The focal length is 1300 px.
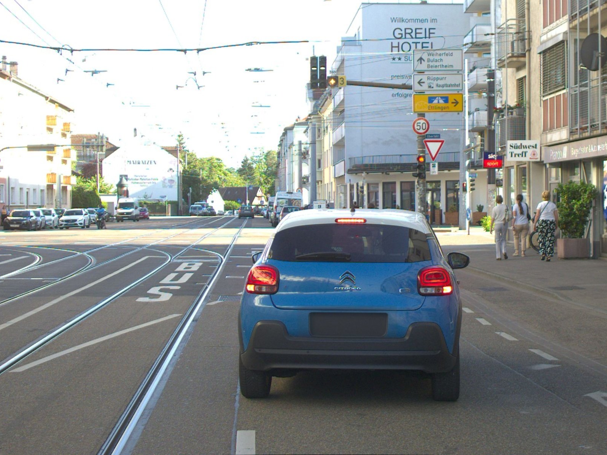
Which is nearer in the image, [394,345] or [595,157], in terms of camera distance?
[394,345]

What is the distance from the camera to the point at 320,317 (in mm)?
9305

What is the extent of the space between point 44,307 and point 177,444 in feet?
37.0

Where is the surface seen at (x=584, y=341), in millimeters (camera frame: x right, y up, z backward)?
(3168, -1285, -14646)

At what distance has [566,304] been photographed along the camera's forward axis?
2001cm

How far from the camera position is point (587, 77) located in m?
31.9

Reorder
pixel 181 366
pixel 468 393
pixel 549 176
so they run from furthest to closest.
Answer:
pixel 549 176, pixel 181 366, pixel 468 393

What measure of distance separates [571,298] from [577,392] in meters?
10.3

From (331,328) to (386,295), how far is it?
0.46m

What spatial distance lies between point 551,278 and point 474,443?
55.8 ft

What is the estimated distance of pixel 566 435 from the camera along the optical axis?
8.55 m

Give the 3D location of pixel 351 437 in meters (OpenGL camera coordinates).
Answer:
(0.31, -1.36, -8.47)

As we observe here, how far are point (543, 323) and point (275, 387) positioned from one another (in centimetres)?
762

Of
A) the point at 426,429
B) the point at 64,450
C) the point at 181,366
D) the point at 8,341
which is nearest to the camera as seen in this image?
the point at 64,450

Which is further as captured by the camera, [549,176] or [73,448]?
[549,176]

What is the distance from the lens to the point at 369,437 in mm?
8465

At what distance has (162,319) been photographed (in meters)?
16.7

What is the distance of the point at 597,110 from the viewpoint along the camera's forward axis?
3035cm

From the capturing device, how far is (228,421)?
9.11 m

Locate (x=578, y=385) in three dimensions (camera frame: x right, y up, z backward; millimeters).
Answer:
(2342, -1335, -11045)

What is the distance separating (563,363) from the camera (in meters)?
12.7

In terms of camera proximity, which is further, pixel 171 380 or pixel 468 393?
pixel 171 380

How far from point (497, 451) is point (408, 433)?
80 cm
